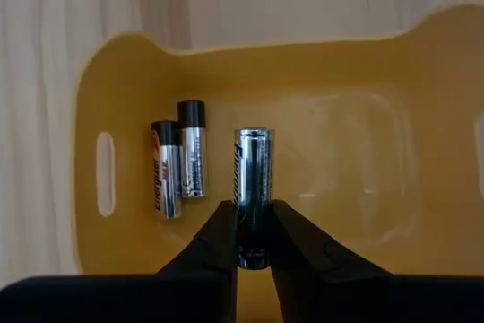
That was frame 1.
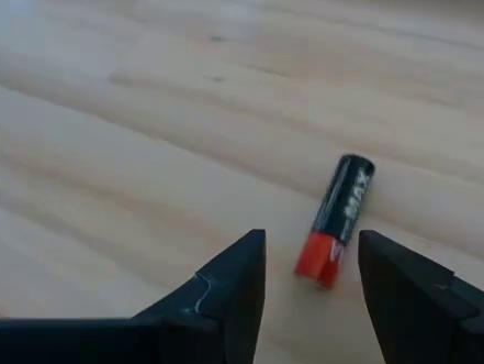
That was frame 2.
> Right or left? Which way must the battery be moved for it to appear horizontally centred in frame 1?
right
